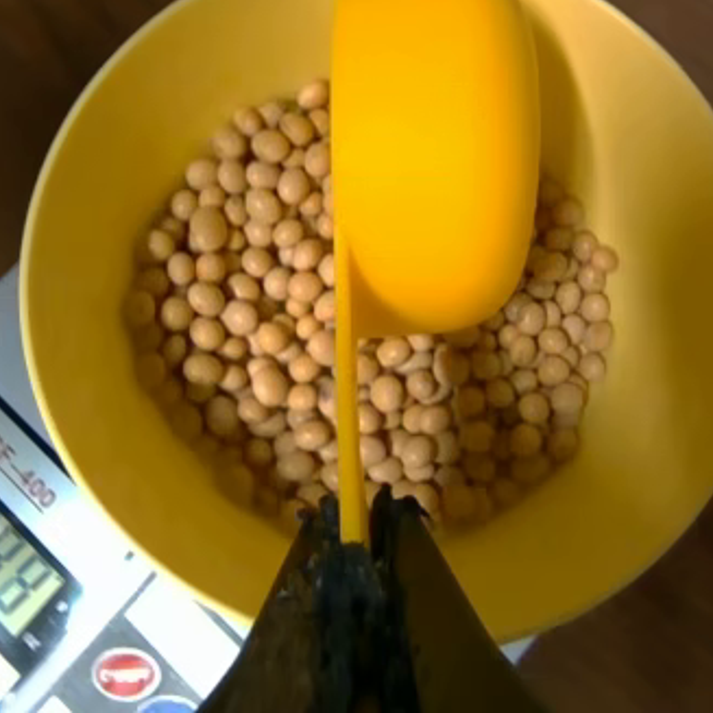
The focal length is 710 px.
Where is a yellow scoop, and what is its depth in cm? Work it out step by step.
Location: (437, 92)
Edge pixels: (334, 247), (526, 247)
Span in the image = 526 - 334 = 192 px
Physical span ~ 3.0 cm
Distance = focal length * physical span / span in the image = 710 * 3.0 / 192 = 11.1 cm
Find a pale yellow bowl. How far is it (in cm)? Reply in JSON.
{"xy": [227, 49], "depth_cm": 13.5}
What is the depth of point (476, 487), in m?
0.14
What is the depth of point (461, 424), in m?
0.14
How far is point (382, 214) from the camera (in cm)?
10.6
